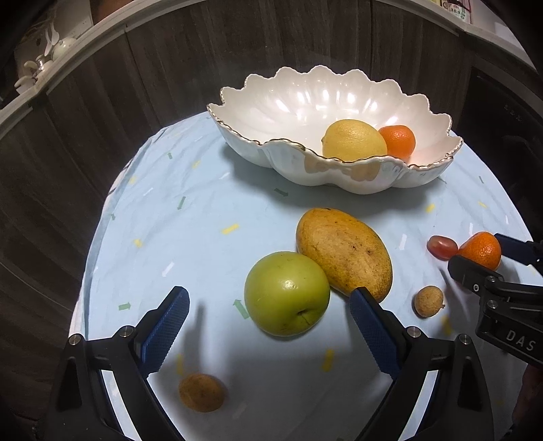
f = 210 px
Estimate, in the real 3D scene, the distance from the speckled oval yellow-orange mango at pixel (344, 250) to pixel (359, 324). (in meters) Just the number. 0.043
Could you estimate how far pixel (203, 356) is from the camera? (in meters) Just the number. 0.113
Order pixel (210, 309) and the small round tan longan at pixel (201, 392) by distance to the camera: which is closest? small round tan longan at pixel (201, 392)
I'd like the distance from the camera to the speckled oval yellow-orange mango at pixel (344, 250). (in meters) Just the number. 0.115
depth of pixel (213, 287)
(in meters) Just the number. 0.141
